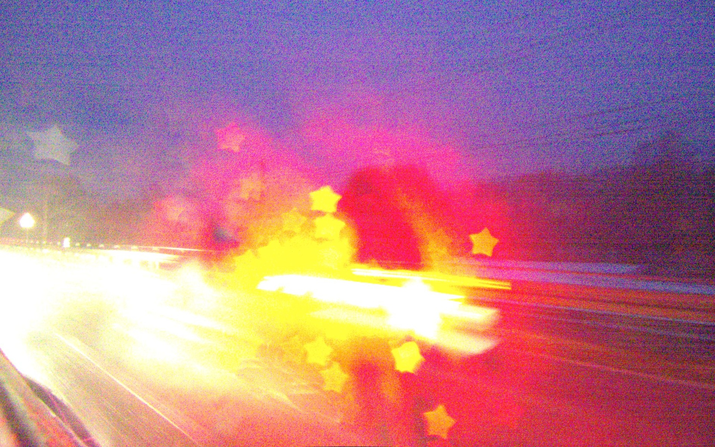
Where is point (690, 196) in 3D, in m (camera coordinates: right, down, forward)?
(32.68, -2.44, 35.90)

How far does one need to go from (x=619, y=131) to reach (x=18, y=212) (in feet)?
135

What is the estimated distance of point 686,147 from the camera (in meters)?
35.7

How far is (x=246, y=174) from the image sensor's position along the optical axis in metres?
3.09

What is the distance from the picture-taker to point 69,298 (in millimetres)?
8378

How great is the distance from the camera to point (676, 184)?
35.1 m

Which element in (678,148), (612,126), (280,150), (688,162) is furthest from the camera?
(678,148)

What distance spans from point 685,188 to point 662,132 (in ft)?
21.0

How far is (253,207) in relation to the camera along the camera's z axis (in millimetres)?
3344

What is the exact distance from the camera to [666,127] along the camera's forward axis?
123 ft

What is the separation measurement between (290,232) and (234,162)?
803 millimetres

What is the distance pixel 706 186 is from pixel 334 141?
47.4 m

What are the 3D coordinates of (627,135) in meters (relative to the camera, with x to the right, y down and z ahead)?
(4.99, -1.54, 6.73)

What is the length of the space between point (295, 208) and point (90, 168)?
5.99ft

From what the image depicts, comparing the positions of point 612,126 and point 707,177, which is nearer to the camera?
point 612,126

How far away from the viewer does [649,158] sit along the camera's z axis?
1480 inches

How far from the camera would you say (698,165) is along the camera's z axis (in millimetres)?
34666

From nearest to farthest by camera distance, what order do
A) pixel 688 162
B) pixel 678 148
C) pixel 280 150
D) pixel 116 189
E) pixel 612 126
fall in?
1. pixel 280 150
2. pixel 116 189
3. pixel 612 126
4. pixel 688 162
5. pixel 678 148

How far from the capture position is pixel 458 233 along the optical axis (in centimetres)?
237

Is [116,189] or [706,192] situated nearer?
[116,189]

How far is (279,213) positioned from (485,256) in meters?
1.86

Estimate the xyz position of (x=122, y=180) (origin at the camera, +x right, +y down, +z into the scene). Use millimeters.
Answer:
(-2102, -371, 3400)

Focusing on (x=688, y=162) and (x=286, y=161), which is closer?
(x=286, y=161)
